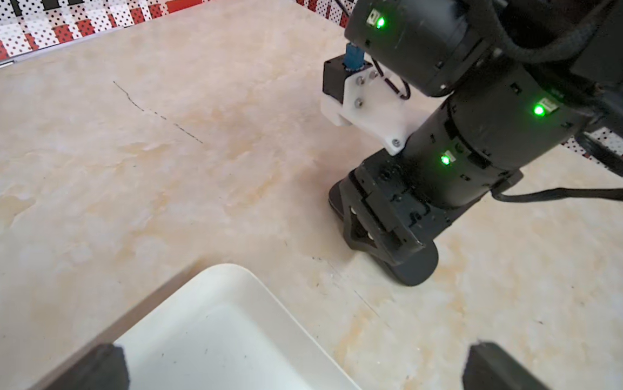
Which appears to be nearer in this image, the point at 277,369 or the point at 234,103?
the point at 277,369

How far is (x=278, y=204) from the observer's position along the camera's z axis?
349 mm

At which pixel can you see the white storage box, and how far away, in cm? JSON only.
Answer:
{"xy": [216, 283], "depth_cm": 26.9}

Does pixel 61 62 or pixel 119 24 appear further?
pixel 119 24

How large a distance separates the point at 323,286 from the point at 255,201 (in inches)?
3.84

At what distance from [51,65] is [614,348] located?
0.62m

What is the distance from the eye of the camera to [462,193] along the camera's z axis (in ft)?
0.75

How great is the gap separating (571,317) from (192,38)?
526 millimetres

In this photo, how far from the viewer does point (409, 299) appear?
31.4 centimetres

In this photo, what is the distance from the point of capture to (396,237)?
0.26 m

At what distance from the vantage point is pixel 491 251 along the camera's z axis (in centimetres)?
36.2

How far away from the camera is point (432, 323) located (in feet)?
1.00

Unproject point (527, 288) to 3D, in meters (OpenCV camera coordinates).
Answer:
(0.189, 0.075, 0.342)

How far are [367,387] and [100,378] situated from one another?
0.21 metres

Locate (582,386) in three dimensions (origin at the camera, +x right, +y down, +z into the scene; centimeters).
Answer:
(20.1, 13.2, 29.8)

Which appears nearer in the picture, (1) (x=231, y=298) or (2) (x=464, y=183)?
(2) (x=464, y=183)

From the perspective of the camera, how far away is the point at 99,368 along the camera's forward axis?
91 mm

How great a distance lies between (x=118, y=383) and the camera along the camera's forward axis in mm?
111
